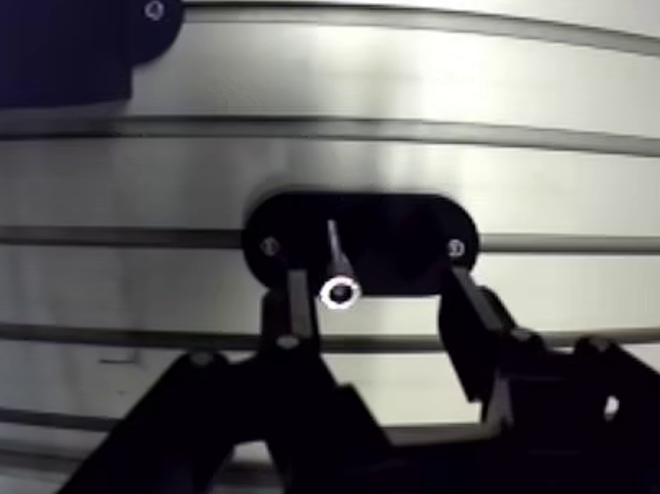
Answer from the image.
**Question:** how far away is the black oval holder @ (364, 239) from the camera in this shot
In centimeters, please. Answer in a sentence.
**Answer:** I'd estimate 26.1cm.

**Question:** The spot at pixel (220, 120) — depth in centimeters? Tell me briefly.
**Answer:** 26.8cm from the camera.

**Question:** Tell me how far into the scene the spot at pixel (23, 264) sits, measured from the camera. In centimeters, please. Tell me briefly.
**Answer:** Approximately 27.2cm.

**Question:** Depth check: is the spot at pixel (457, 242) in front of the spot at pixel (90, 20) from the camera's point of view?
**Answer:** no

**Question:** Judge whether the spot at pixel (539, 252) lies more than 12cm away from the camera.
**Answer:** yes

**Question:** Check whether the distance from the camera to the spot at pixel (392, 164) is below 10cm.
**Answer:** no

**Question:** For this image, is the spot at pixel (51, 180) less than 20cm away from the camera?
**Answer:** no

